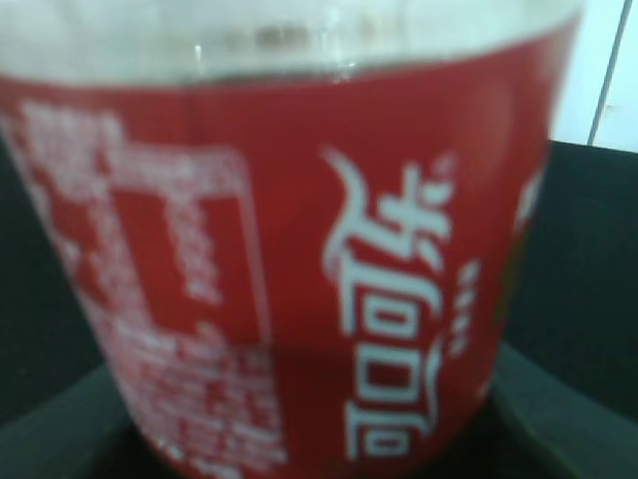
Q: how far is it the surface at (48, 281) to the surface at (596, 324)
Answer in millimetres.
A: 229 millimeters
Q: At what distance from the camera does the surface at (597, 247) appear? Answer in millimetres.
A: 216 millimeters
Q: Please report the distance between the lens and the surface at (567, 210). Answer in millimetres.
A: 239 millimeters
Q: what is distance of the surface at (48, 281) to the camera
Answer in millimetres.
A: 233 millimeters
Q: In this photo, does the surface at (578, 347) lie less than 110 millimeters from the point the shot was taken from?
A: Nope
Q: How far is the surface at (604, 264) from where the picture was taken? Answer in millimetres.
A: 208 millimeters
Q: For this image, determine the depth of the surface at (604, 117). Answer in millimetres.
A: 299 millimeters
